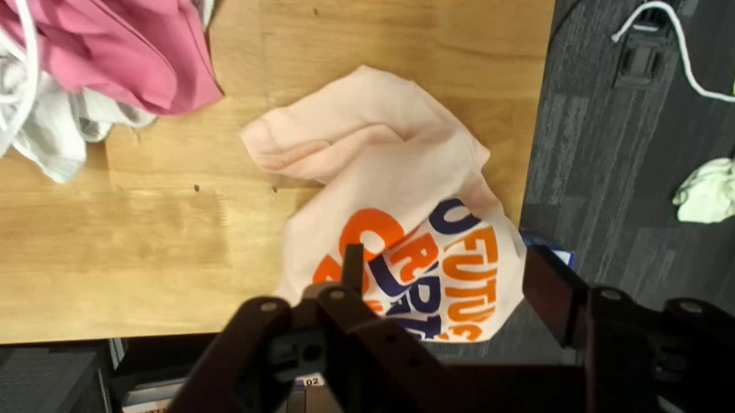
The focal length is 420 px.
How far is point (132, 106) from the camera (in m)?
0.318
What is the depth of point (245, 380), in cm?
8.9
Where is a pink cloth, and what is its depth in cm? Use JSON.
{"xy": [123, 46], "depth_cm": 28.1}
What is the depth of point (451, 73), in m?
0.350
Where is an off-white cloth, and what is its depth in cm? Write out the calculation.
Location: (368, 138)
Opposite edges: (283, 234), (489, 188)
Apparent size = sqrt((489 - 283)^2 + (234 - 188)^2) = 211 px
Real size: about 16.9 cm
Depth = focal length * real size / apparent size = 420 * 16.9 / 211 = 33.6 cm
